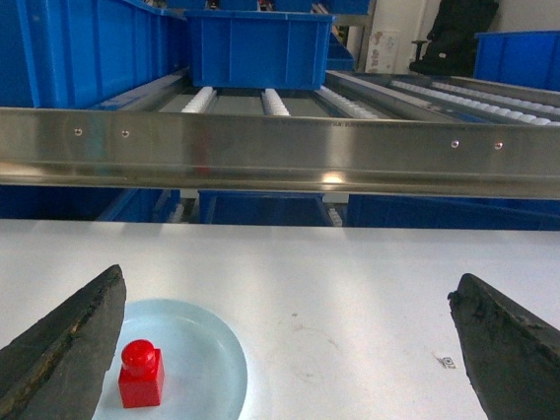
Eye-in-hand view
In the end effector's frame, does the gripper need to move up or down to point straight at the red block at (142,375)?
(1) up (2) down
2
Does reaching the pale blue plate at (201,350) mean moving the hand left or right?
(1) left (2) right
1
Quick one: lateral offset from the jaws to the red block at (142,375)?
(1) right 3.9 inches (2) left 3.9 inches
2
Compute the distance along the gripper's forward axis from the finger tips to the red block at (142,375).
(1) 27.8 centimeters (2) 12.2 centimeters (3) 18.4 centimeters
2
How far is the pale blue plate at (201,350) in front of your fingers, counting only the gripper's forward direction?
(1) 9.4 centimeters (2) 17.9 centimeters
2
